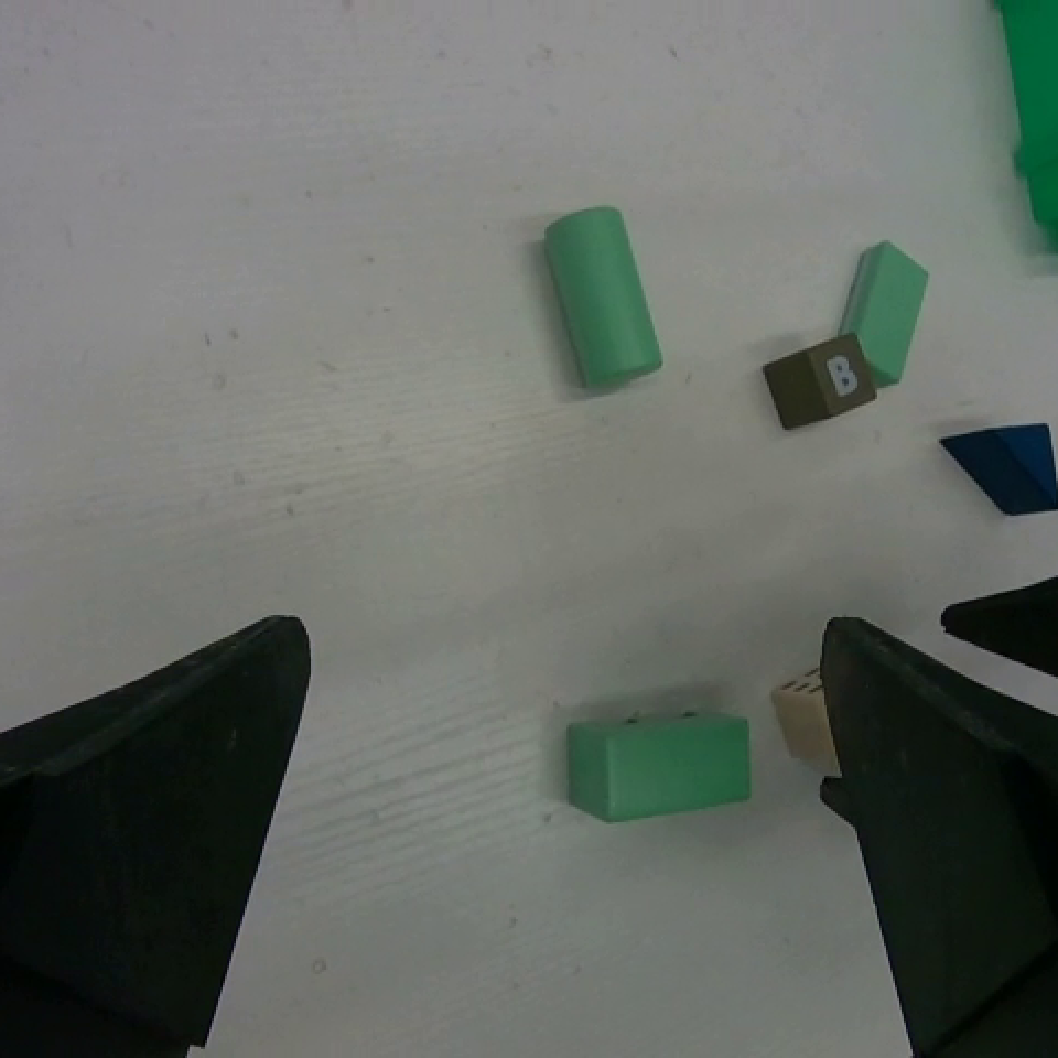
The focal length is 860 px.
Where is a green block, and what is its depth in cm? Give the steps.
Pixel: (635, 770)
Opposite edges: (570, 773), (748, 764)
Size in pixels = √((748 − 570)² + (773 − 764)²) = 178 px
Physical size ≈ 6.3 cm
Distance from the camera = focal length × physical size ÷ size in pixels = 860 × 6.3 ÷ 178 = 30.4 cm
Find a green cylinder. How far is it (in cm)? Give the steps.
Pixel: (585, 243)
Opposite edges: (578, 212), (625, 379)
Size in pixels = √((625 − 578)² + (379 − 212)²) = 173 px
Physical size ≈ 6.0 cm
Distance from the camera = focal length × physical size ÷ size in pixels = 860 × 6.0 ÷ 173 = 29.8 cm
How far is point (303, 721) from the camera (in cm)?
26.6
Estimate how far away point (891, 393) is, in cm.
39.2
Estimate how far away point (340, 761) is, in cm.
27.0
